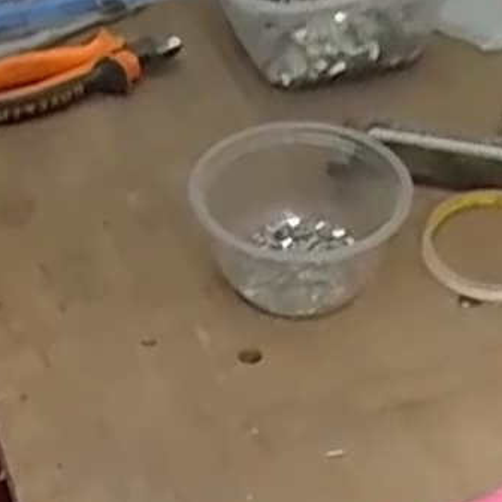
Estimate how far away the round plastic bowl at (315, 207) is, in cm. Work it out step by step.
Edges: (188, 199), (412, 199)
Actual span ~ 12.6 cm
Span in pixels = 412 - 188 = 224 px
Focal length ~ 1070 px
Depth = focal length * actual span / span in pixels = 1070 * 12.6 / 224 = 60.2 cm
